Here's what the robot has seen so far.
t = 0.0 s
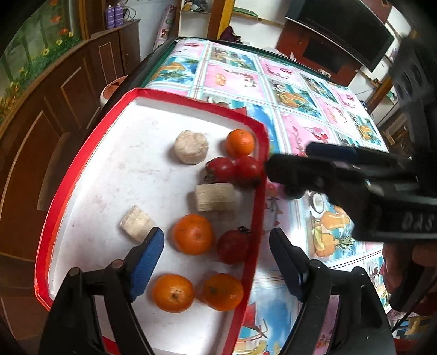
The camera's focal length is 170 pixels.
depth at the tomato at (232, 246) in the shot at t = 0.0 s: 14cm
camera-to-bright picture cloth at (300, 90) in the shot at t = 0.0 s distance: 36cm
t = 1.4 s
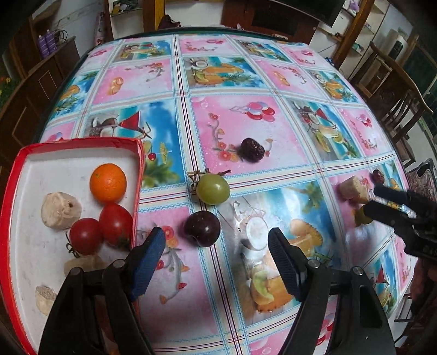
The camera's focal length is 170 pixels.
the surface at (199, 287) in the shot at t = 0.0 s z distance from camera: 14cm
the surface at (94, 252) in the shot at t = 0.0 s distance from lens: 12cm
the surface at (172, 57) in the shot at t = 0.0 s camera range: 30cm
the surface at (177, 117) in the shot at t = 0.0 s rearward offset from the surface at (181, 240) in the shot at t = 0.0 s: 9cm
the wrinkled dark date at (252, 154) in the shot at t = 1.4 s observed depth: 16cm
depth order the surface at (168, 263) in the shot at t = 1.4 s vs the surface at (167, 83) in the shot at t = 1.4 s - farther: the surface at (167, 83) in the shot at t = 1.4 s
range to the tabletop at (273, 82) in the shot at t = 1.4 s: 25cm
